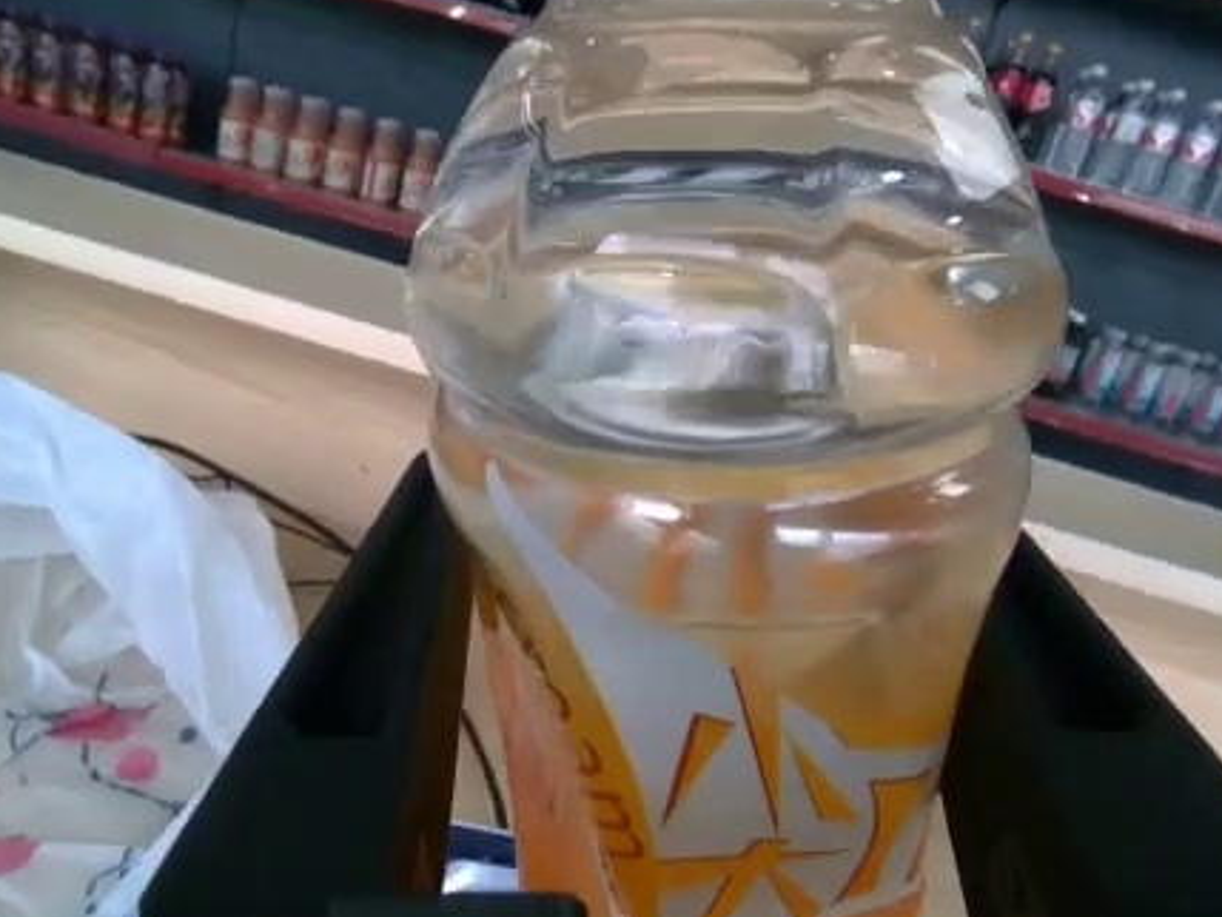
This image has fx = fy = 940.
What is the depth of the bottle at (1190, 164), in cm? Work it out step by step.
True size ≈ 19.1 cm
Edges: (1174, 206), (1216, 100)
Size in the image = sqrt((1216 - 1174)^2 + (206 - 100)^2) = 114 px
Distance from the camera = focal length * true size / size in the image = 940 * 19.1 / 114 = 157.5 cm
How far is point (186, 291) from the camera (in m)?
0.484
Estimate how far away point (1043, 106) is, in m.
1.643
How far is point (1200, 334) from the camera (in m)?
1.833
